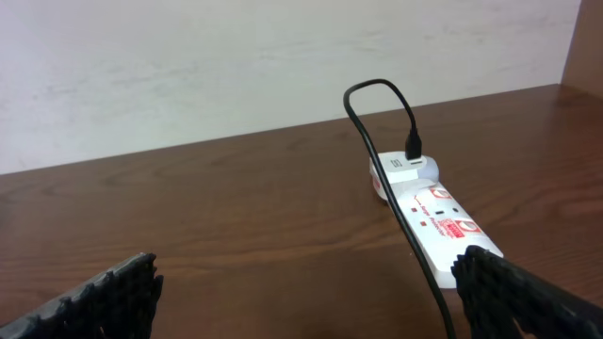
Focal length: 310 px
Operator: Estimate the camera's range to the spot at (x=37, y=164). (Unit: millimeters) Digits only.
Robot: 622
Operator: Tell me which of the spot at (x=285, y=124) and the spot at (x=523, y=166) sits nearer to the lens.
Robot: spot at (x=523, y=166)
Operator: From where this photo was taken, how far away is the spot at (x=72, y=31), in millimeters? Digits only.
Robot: 509
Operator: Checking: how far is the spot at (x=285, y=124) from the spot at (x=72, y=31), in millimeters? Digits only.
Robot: 398
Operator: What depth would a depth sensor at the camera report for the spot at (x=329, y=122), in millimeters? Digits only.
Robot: 612
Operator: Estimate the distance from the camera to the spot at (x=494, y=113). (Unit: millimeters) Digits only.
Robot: 543
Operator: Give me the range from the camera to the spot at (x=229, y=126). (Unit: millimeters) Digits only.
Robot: 617
